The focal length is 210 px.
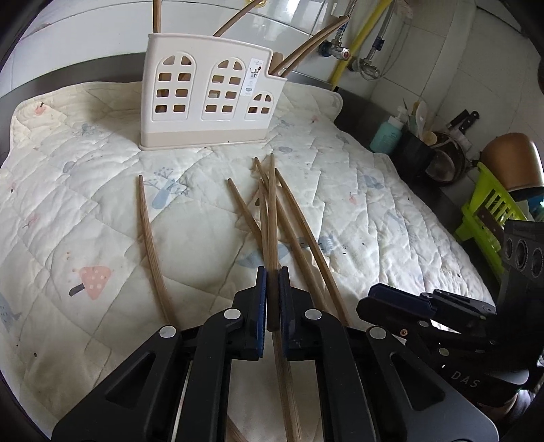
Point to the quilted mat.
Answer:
[85, 238]

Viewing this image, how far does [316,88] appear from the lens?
0.431 m

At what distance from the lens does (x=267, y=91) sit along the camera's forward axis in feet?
0.804

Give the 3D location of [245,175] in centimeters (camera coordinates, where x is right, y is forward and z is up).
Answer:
(-3.2, 23.0, 4.9)

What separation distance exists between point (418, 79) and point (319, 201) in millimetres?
580

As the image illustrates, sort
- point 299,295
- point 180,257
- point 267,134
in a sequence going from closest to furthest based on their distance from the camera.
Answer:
point 299,295 → point 180,257 → point 267,134

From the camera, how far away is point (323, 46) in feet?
1.197

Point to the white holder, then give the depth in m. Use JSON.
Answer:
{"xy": [207, 92], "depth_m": 0.201}

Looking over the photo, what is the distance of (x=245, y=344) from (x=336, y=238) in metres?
0.157

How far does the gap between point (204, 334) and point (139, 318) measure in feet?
0.222

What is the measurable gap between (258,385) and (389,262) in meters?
0.182

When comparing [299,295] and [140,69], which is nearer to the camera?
[299,295]

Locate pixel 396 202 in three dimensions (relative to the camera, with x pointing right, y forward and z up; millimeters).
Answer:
(210, 315, 30)

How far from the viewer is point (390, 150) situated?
49.7cm

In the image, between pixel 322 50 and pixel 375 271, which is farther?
pixel 322 50

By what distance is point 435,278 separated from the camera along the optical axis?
0.686 ft

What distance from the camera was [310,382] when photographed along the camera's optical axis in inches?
4.01

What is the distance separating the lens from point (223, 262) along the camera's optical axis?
0.148 meters

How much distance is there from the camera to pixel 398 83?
0.470m
